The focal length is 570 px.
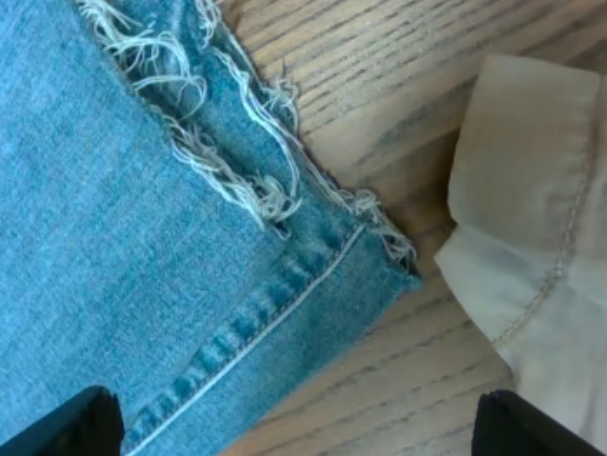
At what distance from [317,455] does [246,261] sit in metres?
0.071

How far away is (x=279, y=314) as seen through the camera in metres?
0.179

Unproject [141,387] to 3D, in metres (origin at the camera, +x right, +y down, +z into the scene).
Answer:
(-0.057, 0.056, 0.198)

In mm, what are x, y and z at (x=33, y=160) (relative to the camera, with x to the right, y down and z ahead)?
(-89, -22, 184)

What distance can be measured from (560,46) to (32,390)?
8.28 inches

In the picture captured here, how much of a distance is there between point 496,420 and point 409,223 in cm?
8.5

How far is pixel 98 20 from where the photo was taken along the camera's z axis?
6.36 inches

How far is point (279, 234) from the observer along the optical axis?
171 mm

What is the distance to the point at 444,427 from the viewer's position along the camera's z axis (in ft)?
0.589

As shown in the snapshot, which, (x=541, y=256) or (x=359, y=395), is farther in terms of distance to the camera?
(x=359, y=395)

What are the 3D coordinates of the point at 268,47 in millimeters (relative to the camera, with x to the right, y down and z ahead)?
(-10, -53, 163)

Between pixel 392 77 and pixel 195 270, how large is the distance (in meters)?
0.085

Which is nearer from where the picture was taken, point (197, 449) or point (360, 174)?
point (360, 174)

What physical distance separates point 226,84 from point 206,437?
0.120 metres

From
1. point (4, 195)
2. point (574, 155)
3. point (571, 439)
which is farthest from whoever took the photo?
point (4, 195)

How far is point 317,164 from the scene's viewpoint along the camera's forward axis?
168 millimetres

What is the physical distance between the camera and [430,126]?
160 mm

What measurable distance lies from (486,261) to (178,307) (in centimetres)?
9.9

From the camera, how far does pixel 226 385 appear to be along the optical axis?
190 millimetres

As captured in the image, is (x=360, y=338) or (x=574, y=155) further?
(x=360, y=338)

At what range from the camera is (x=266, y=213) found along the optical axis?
170 mm

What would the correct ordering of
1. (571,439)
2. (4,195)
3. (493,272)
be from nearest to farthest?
(571,439), (493,272), (4,195)

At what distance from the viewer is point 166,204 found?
0.582 ft
